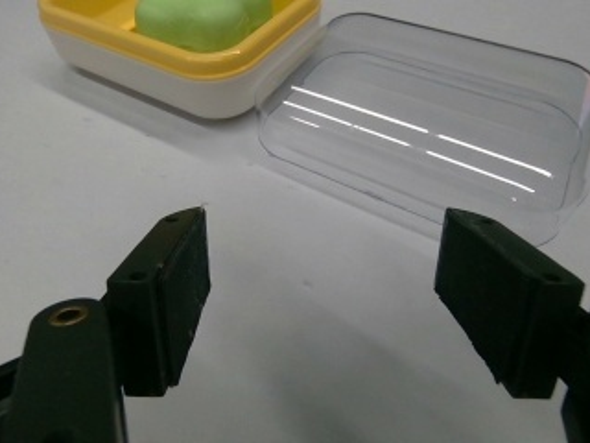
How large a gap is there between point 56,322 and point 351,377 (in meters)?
0.084

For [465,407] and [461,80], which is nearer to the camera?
[465,407]

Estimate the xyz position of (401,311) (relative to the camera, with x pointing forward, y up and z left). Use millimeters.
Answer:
(132, -29, -35)

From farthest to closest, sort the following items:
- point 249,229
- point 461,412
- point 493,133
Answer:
point 493,133
point 249,229
point 461,412

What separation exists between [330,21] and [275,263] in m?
0.172

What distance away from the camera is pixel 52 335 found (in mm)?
61

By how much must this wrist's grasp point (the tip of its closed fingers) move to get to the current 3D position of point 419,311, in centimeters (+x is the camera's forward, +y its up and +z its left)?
(1.9, -2.3, -3.4)

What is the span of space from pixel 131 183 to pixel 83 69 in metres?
0.086

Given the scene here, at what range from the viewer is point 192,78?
6.47 inches

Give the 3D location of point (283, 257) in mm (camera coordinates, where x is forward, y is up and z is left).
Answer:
(145, -13, 4)

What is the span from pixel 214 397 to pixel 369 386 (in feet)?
0.149

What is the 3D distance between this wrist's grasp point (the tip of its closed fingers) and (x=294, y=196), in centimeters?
5.3

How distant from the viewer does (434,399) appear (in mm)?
115

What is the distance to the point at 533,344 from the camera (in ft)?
0.233

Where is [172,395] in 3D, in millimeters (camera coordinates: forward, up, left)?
(117, -51, 36)

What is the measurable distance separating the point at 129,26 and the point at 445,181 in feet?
0.646

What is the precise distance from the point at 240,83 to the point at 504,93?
0.129m

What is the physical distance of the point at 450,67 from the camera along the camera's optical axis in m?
0.212

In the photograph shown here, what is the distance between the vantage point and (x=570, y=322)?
2.72 inches

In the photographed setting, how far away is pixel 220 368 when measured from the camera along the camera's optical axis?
0.122 m

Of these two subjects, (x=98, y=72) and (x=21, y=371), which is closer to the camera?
(x=21, y=371)

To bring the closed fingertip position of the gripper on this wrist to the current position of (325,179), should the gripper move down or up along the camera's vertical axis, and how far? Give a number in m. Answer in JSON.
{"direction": "up", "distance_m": 0.024}

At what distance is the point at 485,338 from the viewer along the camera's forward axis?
0.082 m

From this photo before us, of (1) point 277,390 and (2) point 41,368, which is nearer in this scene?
(2) point 41,368

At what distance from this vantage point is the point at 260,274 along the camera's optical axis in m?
0.141

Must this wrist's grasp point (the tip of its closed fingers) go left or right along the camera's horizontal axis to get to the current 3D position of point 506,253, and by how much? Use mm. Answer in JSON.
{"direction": "right", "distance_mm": 33}

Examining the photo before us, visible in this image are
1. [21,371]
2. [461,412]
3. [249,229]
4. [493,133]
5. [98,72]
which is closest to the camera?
[21,371]
